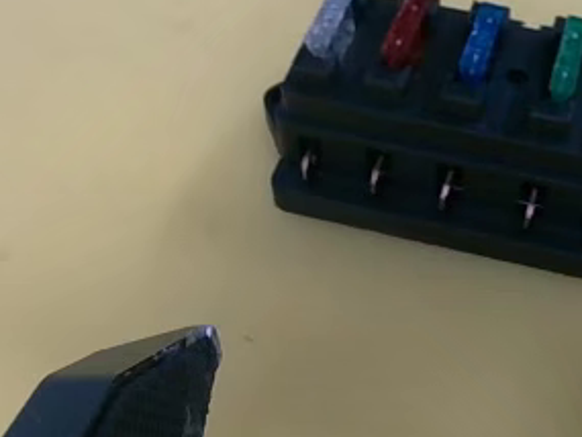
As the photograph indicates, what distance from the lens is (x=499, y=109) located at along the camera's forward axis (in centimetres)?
16.3

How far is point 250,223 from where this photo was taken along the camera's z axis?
0.619 ft

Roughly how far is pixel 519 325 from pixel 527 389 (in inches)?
0.62

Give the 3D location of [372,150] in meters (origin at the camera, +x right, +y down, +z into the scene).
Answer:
(0.018, -0.015, 0.173)

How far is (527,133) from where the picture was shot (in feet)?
0.517

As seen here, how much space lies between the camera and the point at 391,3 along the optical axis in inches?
7.20

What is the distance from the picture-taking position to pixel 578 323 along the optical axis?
162mm

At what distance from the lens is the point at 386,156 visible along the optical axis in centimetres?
17.2

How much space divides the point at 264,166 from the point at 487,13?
6.4 centimetres

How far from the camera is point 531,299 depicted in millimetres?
167

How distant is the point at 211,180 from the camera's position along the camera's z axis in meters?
0.197

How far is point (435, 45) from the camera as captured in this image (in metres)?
0.175

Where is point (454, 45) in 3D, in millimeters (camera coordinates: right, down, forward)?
(36, -37, 174)

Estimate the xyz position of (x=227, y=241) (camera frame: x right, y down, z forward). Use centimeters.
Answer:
(-1.4, 0.5, 18.6)
